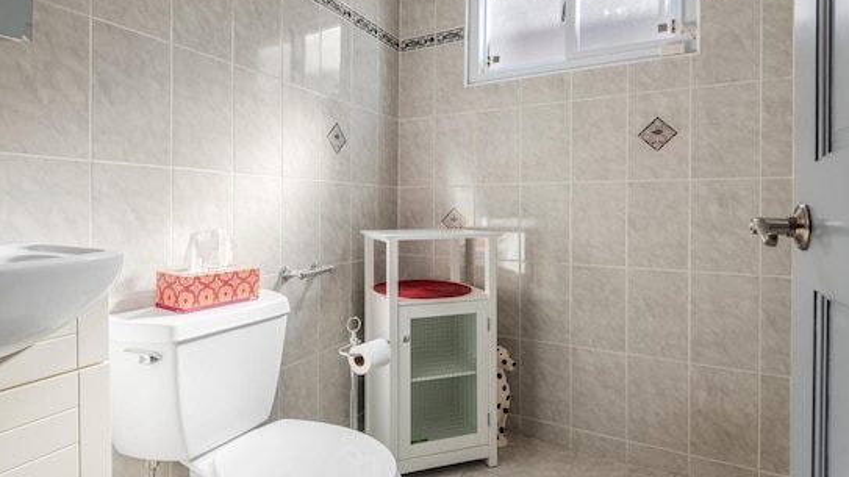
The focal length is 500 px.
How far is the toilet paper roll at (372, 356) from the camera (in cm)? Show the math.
Edges: (349, 365), (390, 347)
Actual size ≈ 14.4 cm
Size in pixels = √((390 - 349)² + (365 - 347)²) = 45 px
Distance = focal length · actual size / size in pixels = 500 · 14.4 / 45 = 160.0 cm
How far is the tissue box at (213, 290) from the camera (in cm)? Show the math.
Edges: (154, 294), (260, 289)
Actual size ≈ 27.4 cm
Size in pixels = √((260 - 154)² + (294 - 289)²) = 106 px
Distance = focal length · actual size / size in pixels = 500 · 27.4 / 106 = 129.2 cm
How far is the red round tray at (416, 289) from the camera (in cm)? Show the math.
Edges: (373, 289), (472, 289)
Actual size ≈ 40.0 cm
Size in pixels = 472 - 373 = 99 px
Distance = focal length · actual size / size in pixels = 500 · 40.0 / 99 = 202.0 cm
